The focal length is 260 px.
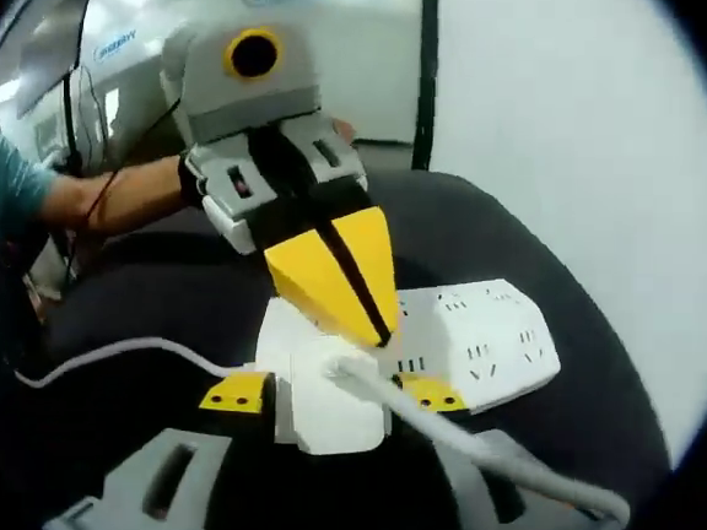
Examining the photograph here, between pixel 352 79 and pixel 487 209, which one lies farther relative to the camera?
pixel 352 79

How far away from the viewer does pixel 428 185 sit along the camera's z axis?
0.495m

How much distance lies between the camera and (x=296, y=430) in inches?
3.24

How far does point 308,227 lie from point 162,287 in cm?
21.9

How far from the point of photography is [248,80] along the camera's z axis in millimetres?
96

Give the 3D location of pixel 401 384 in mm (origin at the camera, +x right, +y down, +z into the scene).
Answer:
(20, 48, 95)

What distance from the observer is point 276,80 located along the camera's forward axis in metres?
0.104

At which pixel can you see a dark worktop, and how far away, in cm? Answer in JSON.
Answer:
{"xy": [535, 279], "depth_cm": 26.3}

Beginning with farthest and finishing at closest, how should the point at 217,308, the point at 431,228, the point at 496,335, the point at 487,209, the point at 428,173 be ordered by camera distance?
1. the point at 428,173
2. the point at 487,209
3. the point at 431,228
4. the point at 217,308
5. the point at 496,335

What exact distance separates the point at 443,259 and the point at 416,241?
0.150 feet

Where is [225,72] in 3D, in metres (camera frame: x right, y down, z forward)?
(-0.060, -0.091, 0.086)

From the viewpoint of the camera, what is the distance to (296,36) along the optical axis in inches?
3.49

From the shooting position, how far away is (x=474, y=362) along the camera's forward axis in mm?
142

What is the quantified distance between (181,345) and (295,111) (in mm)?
183

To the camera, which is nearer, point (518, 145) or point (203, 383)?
point (203, 383)

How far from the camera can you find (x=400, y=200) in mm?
418

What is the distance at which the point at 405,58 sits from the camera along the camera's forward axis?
1.968 ft

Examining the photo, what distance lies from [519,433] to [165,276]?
355 mm

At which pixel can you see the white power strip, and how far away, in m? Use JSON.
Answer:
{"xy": [473, 334], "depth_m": 0.158}

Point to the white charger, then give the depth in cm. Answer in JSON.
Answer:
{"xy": [333, 394], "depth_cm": 8.7}
